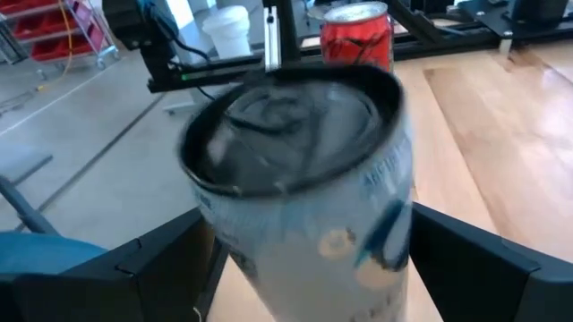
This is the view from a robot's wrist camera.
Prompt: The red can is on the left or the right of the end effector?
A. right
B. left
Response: A.

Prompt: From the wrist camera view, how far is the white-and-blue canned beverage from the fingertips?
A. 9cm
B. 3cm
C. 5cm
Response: C.

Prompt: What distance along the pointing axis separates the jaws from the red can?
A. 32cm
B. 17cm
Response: B.

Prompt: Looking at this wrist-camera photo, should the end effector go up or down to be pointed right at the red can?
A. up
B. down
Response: A.

